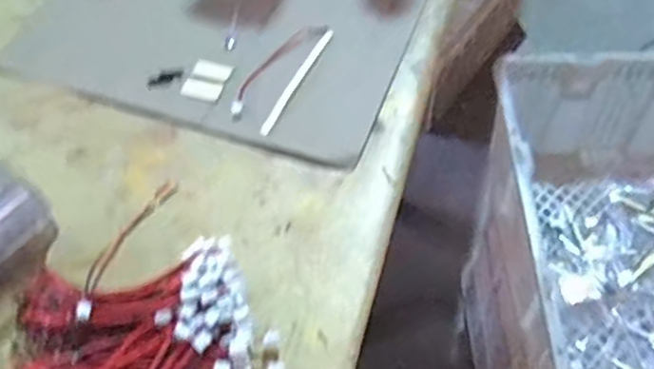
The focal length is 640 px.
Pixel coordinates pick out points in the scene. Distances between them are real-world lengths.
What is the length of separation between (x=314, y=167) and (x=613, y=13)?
148.1 centimetres

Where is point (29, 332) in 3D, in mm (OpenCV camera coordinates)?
(-158, 79, 342)

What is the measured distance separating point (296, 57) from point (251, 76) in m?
0.035

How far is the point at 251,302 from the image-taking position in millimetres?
356

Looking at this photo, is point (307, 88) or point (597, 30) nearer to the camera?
point (307, 88)

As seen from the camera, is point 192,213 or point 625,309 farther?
point 625,309

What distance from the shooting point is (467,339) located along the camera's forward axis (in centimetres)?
108.1

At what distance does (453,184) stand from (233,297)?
3.331ft

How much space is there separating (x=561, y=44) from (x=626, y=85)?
0.932 m

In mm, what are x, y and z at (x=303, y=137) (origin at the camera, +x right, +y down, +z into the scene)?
(-15, -31, 416)

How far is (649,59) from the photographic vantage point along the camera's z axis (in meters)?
0.798

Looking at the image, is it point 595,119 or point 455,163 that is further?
point 455,163

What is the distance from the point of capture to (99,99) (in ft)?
1.455

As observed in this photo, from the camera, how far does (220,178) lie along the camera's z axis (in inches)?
15.87

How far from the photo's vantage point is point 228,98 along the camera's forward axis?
1.423ft

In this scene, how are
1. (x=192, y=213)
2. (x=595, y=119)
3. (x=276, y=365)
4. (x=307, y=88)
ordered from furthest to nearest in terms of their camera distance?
(x=595, y=119)
(x=307, y=88)
(x=192, y=213)
(x=276, y=365)

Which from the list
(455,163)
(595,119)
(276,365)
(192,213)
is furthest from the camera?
(455,163)

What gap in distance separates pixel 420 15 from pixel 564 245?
45.9 centimetres

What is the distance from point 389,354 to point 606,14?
1086 mm

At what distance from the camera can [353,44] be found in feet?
1.510

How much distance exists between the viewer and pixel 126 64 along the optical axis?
0.459 metres

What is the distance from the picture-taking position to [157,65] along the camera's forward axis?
0.456m

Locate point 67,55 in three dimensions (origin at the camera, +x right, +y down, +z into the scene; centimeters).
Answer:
(-18.9, -9.4, 46.8)
